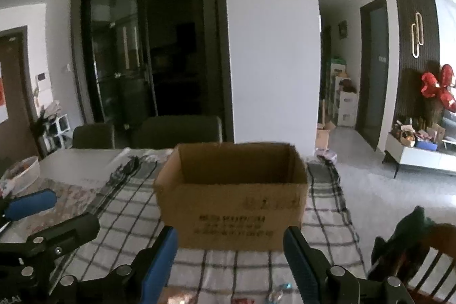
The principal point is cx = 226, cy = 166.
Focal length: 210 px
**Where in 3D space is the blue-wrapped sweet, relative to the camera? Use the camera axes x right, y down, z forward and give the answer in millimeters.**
(65, 190, 270)

